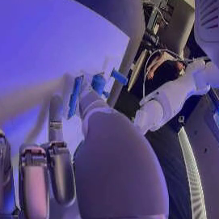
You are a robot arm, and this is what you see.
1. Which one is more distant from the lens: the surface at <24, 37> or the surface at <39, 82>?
The surface at <39, 82> is farther.
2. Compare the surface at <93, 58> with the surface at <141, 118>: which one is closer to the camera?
That's the surface at <93, 58>.
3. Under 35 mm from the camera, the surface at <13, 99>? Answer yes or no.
No.
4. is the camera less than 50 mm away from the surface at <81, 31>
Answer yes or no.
No.
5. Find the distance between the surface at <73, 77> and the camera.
Roughly 138 mm from the viewpoint.
